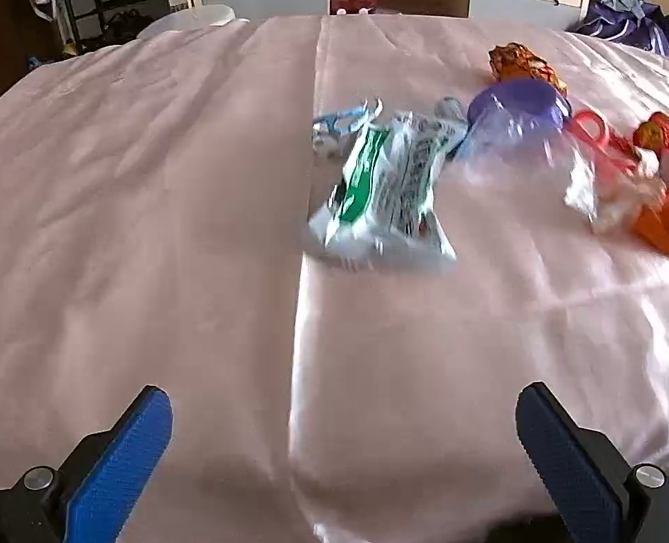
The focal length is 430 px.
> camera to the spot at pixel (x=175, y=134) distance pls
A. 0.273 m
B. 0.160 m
A
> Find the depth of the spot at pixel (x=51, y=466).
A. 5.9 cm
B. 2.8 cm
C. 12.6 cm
C
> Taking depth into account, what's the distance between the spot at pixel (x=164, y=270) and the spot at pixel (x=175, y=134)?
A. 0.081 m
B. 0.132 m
B
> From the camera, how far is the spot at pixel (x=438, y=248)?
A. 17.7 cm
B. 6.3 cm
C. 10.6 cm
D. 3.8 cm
A
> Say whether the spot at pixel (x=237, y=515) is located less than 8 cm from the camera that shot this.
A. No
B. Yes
A
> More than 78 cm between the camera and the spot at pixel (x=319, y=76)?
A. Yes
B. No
B
